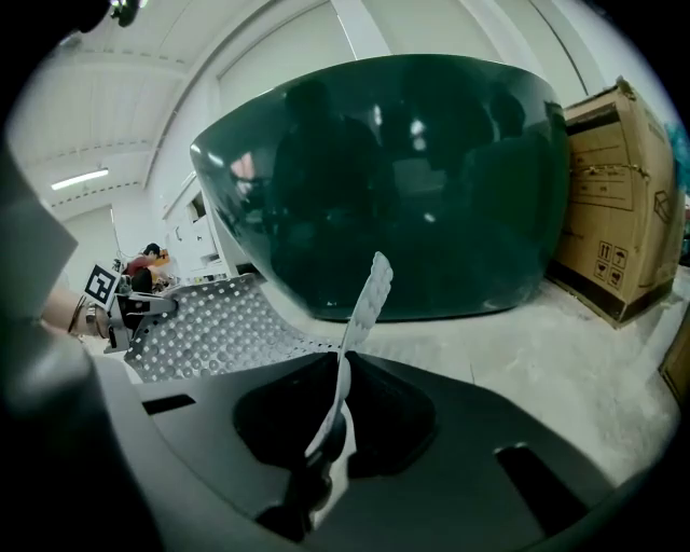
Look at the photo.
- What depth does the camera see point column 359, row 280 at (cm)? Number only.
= 35.9
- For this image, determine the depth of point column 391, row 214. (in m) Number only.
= 0.266
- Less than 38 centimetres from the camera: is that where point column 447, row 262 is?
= yes
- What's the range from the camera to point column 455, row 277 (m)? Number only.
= 0.297
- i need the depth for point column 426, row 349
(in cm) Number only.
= 29.3
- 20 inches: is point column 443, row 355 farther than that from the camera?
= no
